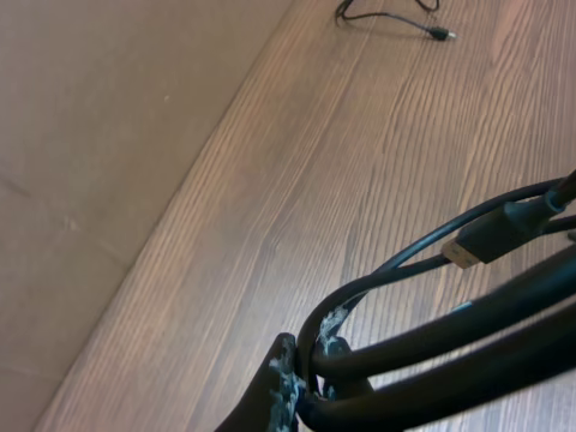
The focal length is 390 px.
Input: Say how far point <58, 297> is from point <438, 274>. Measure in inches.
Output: Approx. 16.8 inches
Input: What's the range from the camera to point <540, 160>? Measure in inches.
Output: Approx. 19.4 inches
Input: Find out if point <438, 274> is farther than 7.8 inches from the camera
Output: Yes
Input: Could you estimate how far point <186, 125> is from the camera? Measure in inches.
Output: Approx. 22.2 inches
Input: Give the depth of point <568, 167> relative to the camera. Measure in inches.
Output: Approx. 18.9 inches
